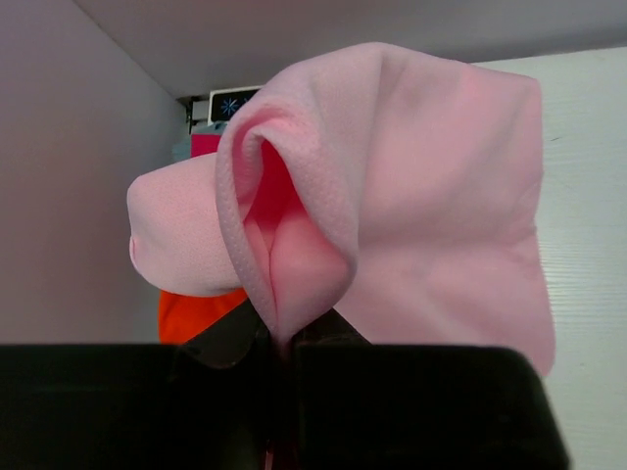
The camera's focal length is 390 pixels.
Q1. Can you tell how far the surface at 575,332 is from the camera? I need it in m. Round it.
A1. approx. 0.30m

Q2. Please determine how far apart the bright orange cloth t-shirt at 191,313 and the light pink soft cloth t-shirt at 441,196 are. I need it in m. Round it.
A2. approx. 0.18m

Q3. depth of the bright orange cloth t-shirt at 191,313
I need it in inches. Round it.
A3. approx. 11in

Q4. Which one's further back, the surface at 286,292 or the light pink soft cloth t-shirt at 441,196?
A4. the light pink soft cloth t-shirt at 441,196

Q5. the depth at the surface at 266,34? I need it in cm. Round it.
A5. approx. 33cm

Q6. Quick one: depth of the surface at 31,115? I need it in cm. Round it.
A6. approx. 26cm

